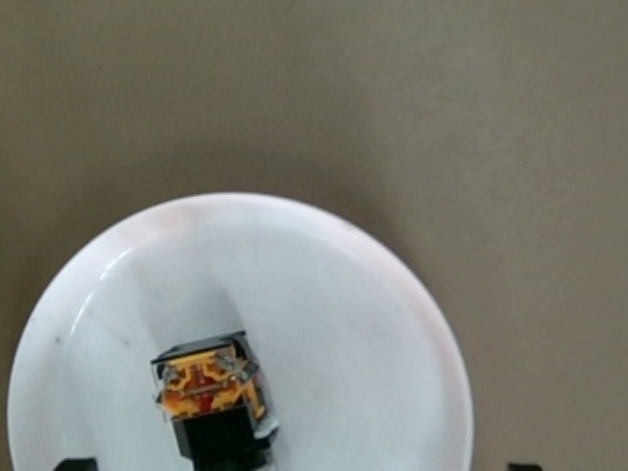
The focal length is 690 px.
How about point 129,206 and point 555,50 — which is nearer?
point 555,50

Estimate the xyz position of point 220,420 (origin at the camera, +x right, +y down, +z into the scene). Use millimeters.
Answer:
(-35, 70, 264)

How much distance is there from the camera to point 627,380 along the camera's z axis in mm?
278

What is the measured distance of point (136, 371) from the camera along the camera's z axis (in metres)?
0.295

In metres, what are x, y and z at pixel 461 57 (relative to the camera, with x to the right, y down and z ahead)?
(0.059, -0.071, 0.274)

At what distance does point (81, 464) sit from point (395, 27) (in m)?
0.201

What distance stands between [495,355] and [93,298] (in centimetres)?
16.7

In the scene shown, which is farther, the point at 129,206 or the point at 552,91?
the point at 129,206

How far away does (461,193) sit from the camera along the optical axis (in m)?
0.278

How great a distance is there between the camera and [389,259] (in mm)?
266

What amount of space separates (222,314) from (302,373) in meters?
0.041

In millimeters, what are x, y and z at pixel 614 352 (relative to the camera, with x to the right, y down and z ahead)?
(124, 48, 278)

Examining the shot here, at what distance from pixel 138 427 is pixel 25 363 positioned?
0.173 ft

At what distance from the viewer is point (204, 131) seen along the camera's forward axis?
0.940 ft

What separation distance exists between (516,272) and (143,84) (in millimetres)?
171

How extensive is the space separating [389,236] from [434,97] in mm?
59

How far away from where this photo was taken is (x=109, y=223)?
0.294 m

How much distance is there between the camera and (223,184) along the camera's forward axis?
28.8 centimetres

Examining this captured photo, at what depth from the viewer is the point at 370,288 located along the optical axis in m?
0.278

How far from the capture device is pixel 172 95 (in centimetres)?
28.6
